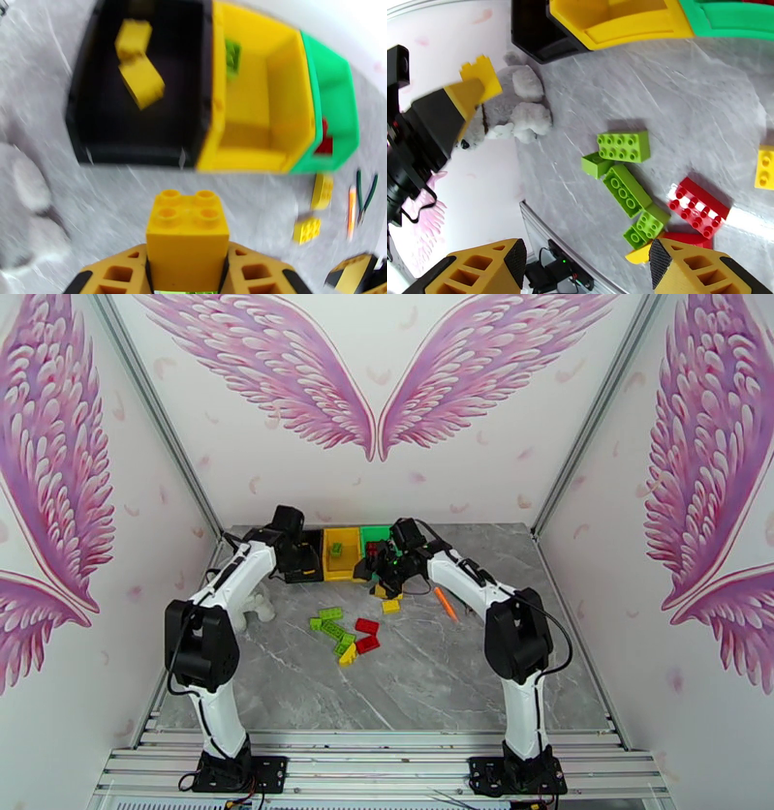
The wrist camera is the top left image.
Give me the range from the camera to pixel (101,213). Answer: About 8.4 inches
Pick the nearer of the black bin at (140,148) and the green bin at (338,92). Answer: The black bin
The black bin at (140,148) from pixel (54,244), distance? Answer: About 5.7 inches
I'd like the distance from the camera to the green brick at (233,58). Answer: About 9.0 inches
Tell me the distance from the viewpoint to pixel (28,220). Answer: About 5.6 inches
